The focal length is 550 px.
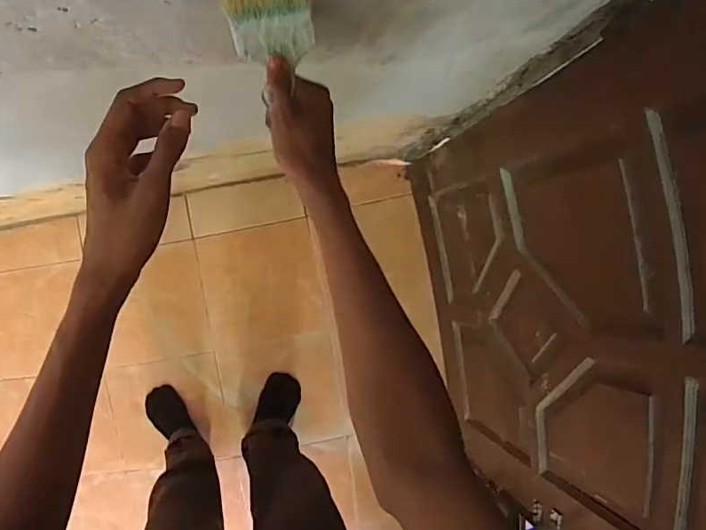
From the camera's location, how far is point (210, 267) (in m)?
1.392

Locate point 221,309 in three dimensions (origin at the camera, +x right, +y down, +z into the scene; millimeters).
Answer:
(-337, 117, 1392)

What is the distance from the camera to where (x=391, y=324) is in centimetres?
44.6

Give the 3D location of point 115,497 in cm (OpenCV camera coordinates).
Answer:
(-61.0, 67.1, 132.3)

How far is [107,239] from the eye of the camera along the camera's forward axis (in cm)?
33.5

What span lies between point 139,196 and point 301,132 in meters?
0.174

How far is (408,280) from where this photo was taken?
1448 millimetres

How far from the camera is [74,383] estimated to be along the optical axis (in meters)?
0.336

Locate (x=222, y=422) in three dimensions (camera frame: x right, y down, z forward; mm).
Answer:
(-321, 415, 1361)

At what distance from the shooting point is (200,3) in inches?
15.15

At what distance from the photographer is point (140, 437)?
1.321m

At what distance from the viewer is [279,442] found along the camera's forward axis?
128.8 centimetres

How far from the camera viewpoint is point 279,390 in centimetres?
141.3
